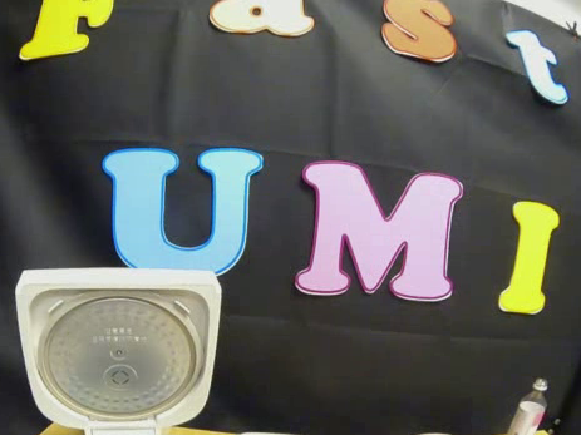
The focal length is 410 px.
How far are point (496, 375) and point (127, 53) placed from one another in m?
1.20

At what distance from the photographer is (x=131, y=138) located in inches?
30.18

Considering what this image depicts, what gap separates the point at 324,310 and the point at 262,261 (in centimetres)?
16.9

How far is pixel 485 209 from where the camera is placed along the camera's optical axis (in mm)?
855

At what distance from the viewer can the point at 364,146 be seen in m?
0.83

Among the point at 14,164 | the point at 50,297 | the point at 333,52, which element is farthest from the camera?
the point at 333,52

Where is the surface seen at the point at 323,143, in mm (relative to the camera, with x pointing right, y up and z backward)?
(72, 174, -820)

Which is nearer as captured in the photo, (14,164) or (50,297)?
(50,297)

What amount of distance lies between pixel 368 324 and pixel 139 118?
0.67 meters

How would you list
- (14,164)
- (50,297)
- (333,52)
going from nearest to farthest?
1. (50,297)
2. (14,164)
3. (333,52)

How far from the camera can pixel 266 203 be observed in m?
0.80

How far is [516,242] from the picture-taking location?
2.833 feet

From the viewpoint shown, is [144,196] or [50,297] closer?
[50,297]

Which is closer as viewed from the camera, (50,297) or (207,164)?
(50,297)

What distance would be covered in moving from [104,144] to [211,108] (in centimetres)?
23.5

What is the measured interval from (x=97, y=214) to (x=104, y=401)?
46.4 cm

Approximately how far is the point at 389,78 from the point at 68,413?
0.94 meters

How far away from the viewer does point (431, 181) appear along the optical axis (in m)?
0.84

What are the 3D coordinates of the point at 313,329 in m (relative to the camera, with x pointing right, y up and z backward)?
(0.052, -0.254, -0.789)

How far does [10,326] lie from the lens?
0.69 metres

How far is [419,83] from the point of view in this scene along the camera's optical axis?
85.5 centimetres

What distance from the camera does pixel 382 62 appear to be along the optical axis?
2.789ft

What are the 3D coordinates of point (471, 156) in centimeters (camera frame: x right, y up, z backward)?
(42.0, 17.5, -85.6)
